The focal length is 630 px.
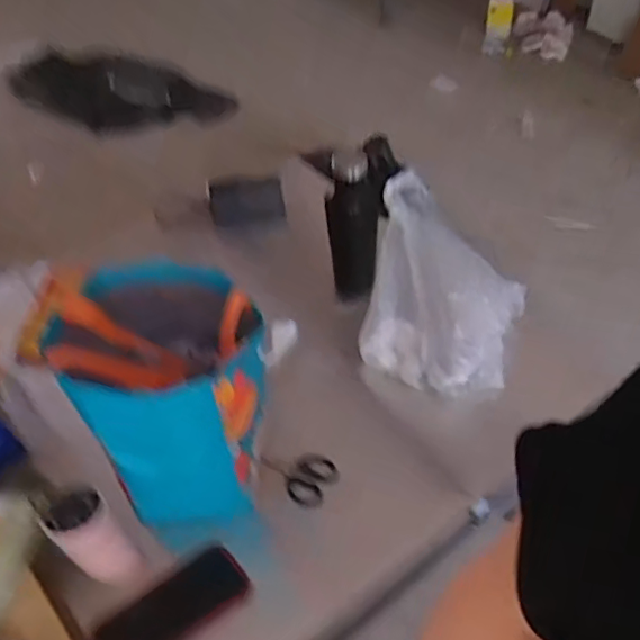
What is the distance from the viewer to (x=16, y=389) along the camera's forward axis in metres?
1.02

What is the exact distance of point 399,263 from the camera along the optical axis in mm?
901

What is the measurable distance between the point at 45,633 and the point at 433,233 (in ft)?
2.21

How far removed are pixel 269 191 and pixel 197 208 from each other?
0.519 feet

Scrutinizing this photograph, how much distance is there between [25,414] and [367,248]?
59.0 cm

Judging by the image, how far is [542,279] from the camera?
5.664 ft

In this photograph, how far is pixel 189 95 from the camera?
9.175ft

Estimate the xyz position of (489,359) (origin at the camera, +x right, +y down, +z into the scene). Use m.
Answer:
(0.254, 0.063, 0.898)

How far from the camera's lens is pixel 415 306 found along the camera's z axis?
908 mm

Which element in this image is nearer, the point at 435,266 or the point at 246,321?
the point at 246,321

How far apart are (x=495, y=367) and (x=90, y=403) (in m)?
0.55

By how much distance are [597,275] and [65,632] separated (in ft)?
5.46

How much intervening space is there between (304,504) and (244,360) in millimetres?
239

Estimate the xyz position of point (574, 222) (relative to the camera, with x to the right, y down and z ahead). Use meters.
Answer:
(0.826, -0.299, 2.005)

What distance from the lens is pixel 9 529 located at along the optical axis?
2.221 ft

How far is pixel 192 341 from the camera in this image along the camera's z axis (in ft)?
2.68

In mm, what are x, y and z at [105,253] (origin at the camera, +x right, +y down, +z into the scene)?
(-653, -180, 2116)

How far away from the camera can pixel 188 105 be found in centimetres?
281.5

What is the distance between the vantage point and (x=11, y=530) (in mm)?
677
